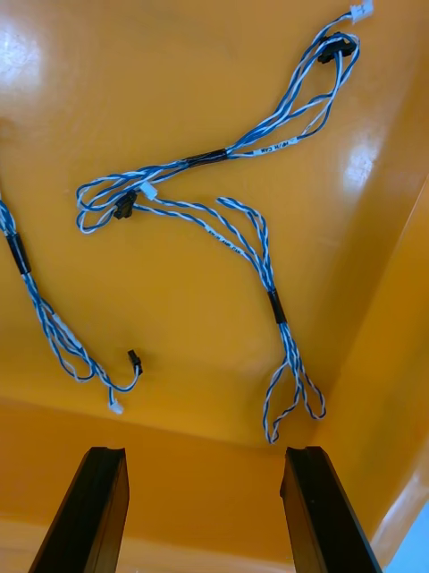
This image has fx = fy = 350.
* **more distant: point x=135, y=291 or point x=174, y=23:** point x=135, y=291
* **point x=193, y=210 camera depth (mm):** 169
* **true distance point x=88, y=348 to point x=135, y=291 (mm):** 42
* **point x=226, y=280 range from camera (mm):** 182
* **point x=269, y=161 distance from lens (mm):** 163
